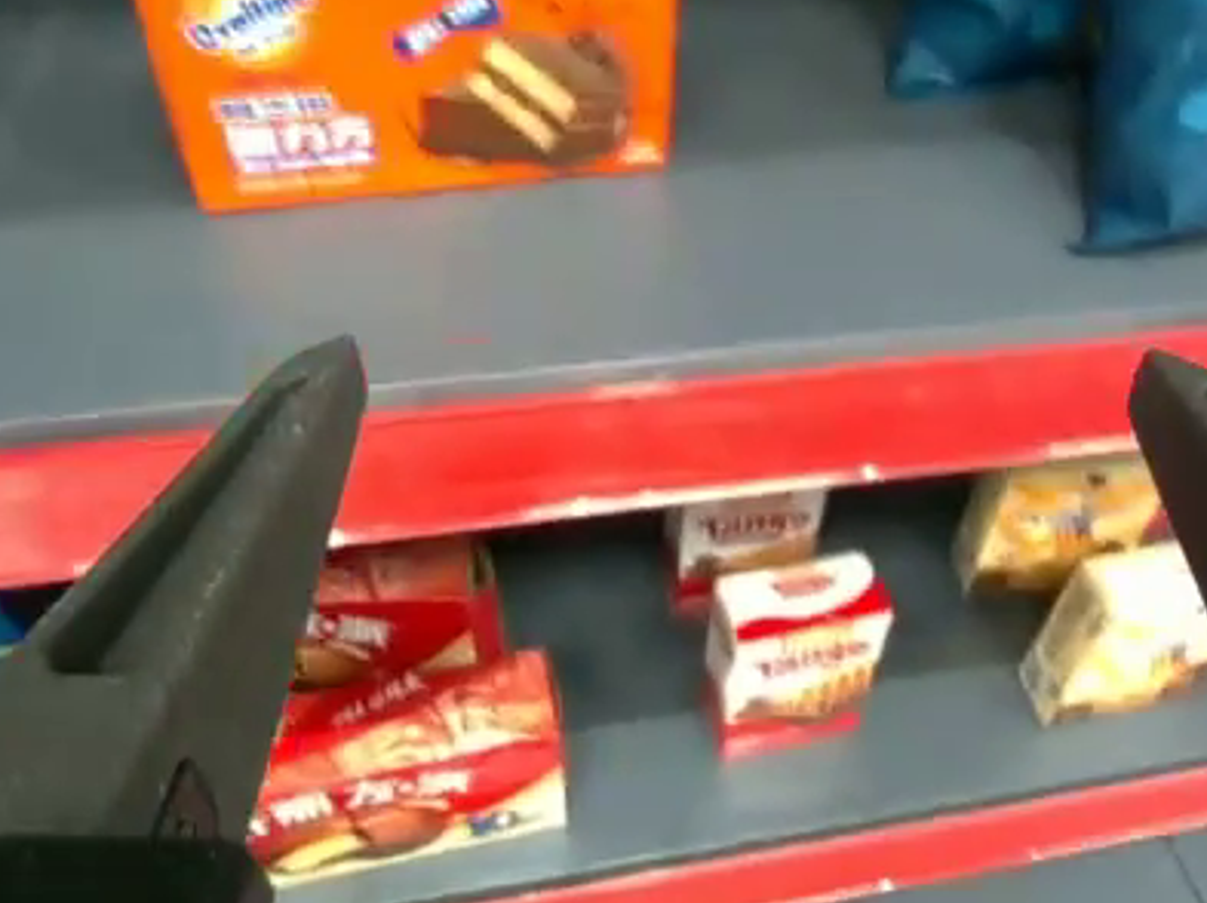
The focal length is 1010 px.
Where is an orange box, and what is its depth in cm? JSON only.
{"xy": [397, 23], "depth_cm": 34.2}
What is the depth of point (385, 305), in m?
0.337
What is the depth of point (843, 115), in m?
0.443
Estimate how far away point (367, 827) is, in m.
0.573
